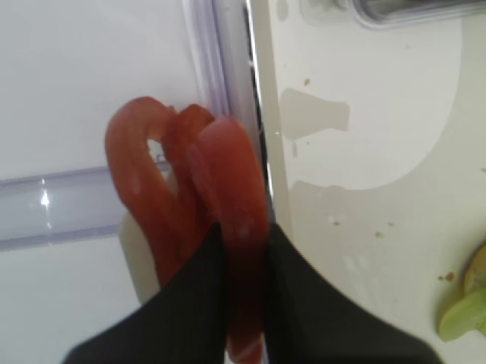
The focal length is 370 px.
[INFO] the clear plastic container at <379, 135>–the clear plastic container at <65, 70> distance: 13.6 centimeters
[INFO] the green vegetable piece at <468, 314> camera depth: 18.0 centimeters
